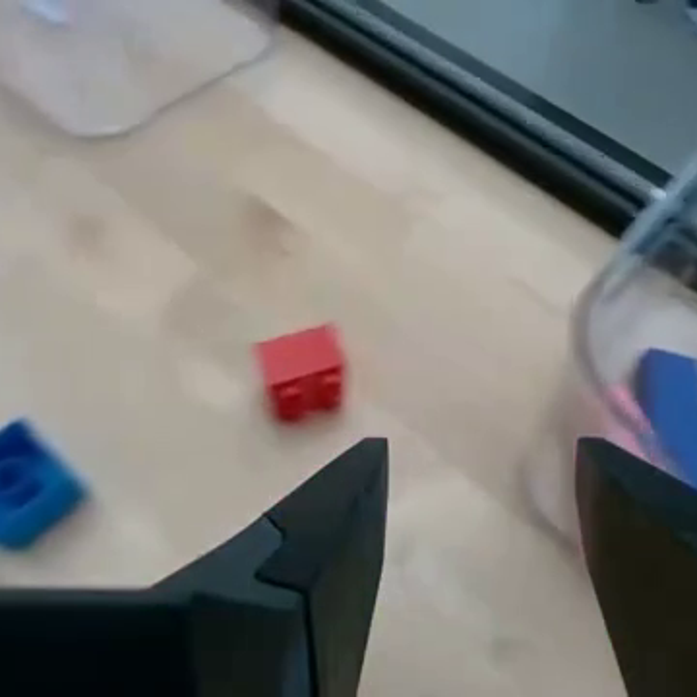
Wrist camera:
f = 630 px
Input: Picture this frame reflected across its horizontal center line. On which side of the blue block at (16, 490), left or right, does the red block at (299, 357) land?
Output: right
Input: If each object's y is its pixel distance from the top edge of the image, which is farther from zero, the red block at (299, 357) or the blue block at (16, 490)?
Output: the blue block
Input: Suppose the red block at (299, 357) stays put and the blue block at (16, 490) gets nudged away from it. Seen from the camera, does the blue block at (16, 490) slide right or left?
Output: left
